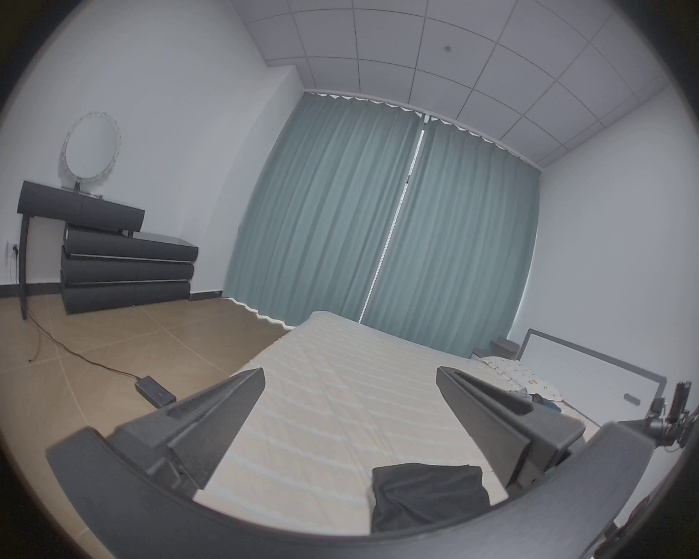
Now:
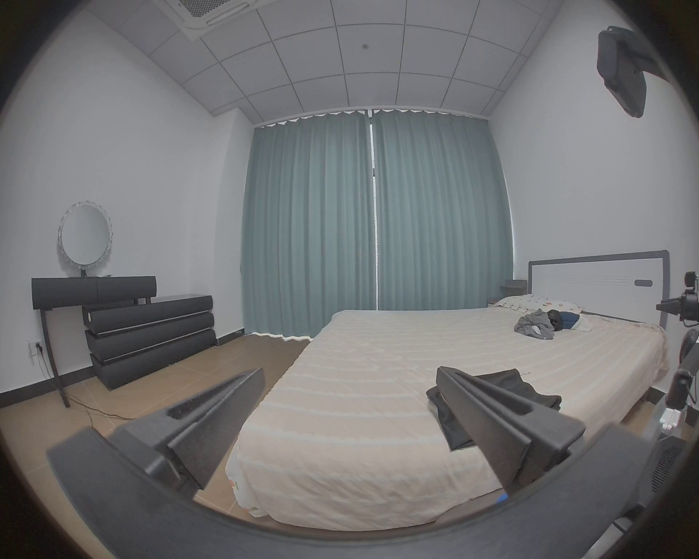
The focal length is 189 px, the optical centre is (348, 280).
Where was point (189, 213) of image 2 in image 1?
[205, 156]
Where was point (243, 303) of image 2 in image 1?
[230, 265]
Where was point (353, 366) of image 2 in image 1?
[303, 400]
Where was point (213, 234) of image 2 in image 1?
[221, 186]
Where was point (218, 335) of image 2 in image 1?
[193, 290]
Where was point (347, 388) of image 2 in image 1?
[283, 432]
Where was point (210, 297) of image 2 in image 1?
[196, 249]
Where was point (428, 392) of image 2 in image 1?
[375, 472]
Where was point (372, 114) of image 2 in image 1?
[429, 120]
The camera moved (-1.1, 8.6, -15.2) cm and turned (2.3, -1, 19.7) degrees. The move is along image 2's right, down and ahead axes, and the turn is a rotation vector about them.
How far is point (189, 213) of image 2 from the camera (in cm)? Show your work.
Same point in image 1: (205, 156)
Lens distortion: too large to triangulate
Depth by eye ≈ 167.4 cm
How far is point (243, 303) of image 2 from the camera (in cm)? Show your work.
Same point in image 1: (230, 265)
Lens distortion: too large to triangulate
Depth by eye ≈ 216.2 cm
